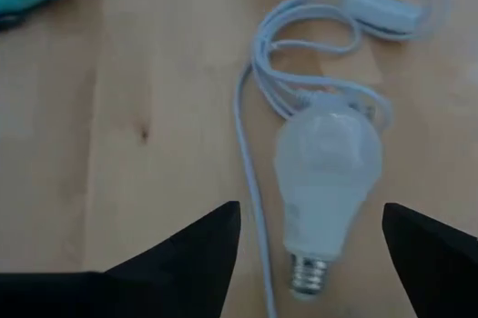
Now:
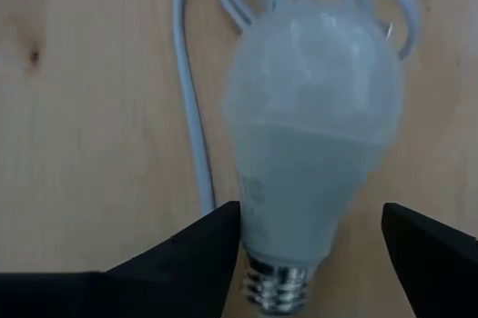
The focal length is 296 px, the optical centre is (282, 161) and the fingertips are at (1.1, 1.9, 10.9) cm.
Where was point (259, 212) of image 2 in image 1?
[297, 223]
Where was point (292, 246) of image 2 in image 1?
[322, 243]
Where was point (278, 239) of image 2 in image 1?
[309, 239]
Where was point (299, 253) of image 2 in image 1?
[326, 247]
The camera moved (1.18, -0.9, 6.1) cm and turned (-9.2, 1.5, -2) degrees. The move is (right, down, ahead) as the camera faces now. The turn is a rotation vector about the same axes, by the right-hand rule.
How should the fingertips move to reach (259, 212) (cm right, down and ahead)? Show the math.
Match in image 1: (297, 223)
Lens distortion: small
Without the rotation = (297, 223) rotated by (9.2, -1.5, 2) degrees = (288, 175)
Shift in y = 175 - 212 = -37 px
Pixels from centre = 175 - 161 = 14 px
Depth = (focal length * move down - pixels from centre * move ahead) / shift = (296 * (-0.9) - 14 * 6.1) / (-37) = (-266.4 - 85.4) / (-37) = -351.8 / (-37) = 9.5 cm
Right of the camera = (x - centre x) * depth / focal length = (259 - 282) * 9.5 / 296 = -0.7 cm
Down from the camera = (y - centre y) * depth / focal length = (212 - 161) * 9.5 / 296 = 1.6 cm
From the fingertips = (right, down, depth) - fingertips = (-0.7, 1.6, 9.5) - (1.1, 1.9, 10.9) = (-1.8, -0.3, -1.4) cm
Between the fingers? yes
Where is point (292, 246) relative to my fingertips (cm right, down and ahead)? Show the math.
Match in image 1: (322, 243)
Lens distortion: small
Without the rotation = (322, 243) rotated by (9.2, -1.5, 2) degrees = (311, 195)
Shift in y = 195 - 246 = -51 px
Pixels from centre = 195 - 161 = 34 px
Depth = (focal length * move down - pixels from centre * move ahead) / shift = (296 * (-0.9) - 34 * 6.1) / (-51) = (-266.4 - 207.4) / (-51) = -473.8 / (-51) = 9.3 cm
Right of the camera = (x - centre x) * depth / focal length = (292 - 282) * 9.3 / 296 = 0.3 cm
Down from the camera = (y - centre y) * depth / focal length = (246 - 161) * 9.3 / 296 = 2.7 cm
From the fingertips = (right, down, depth) - fingertips = (0.3, 2.7, 9.3) - (1.1, 1.9, 10.9) = (-0.8, 0.8, -1.6) cm
Between the fingers? yes
